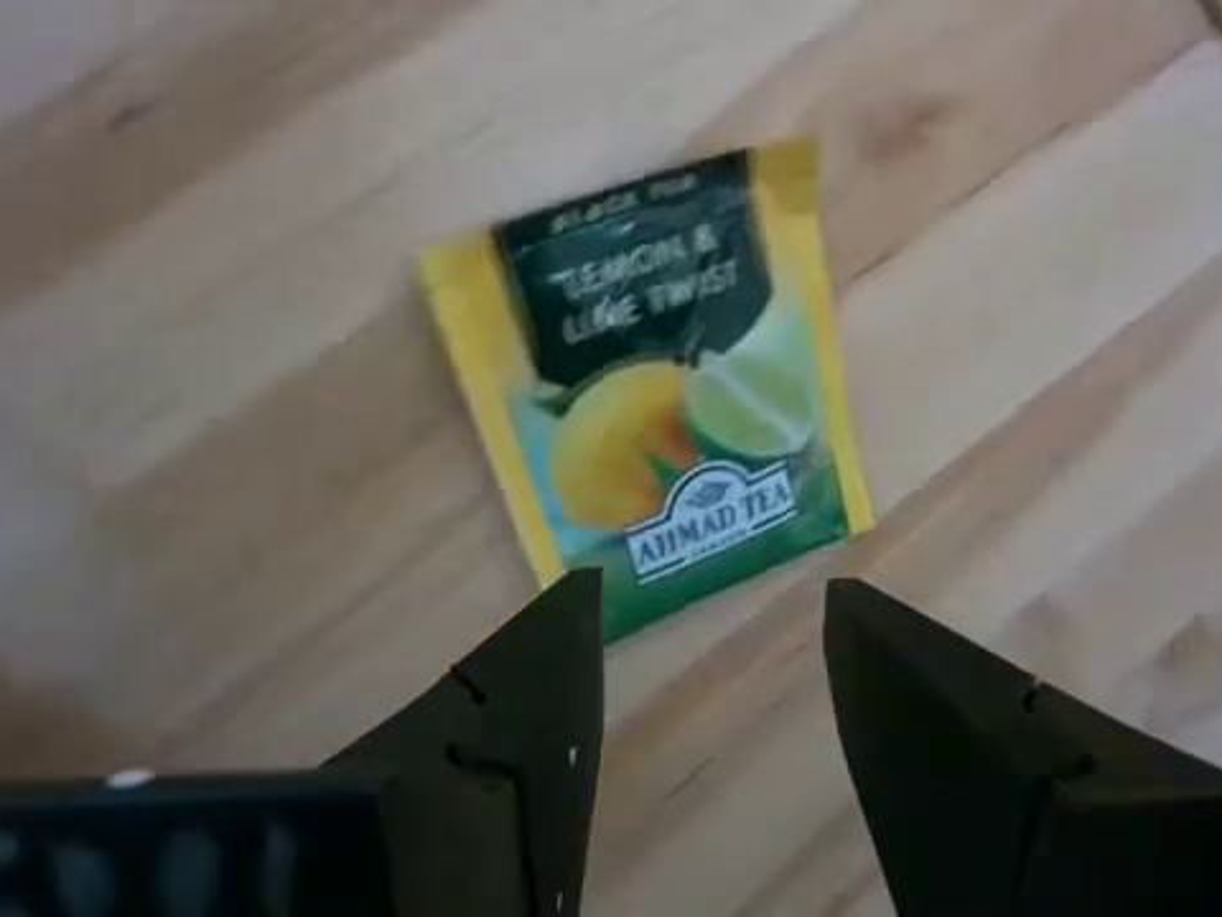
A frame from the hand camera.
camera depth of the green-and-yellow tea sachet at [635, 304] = 13.5cm
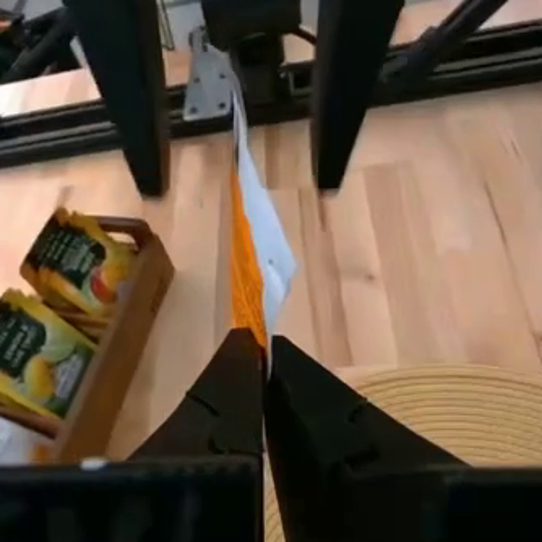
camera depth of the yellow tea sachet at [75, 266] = 39.2cm
